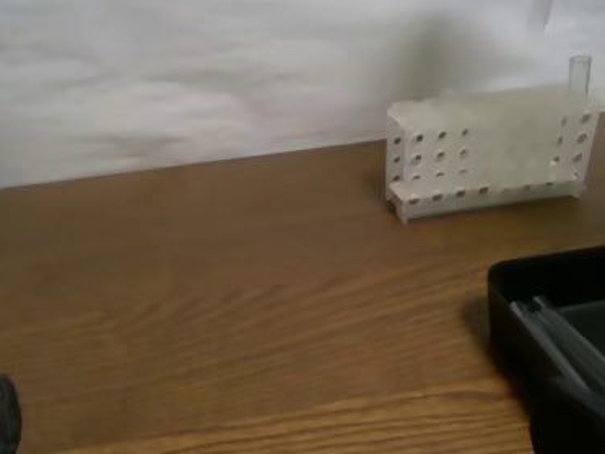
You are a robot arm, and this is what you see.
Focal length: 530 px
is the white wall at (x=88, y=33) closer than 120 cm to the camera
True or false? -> true
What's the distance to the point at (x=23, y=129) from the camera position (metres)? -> 0.566 m
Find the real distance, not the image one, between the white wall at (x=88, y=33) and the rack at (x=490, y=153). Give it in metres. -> 0.415 m
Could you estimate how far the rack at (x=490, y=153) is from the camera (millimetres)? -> 474 mm
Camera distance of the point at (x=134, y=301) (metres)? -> 0.402 m
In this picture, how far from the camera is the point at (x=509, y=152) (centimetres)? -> 47.7 cm
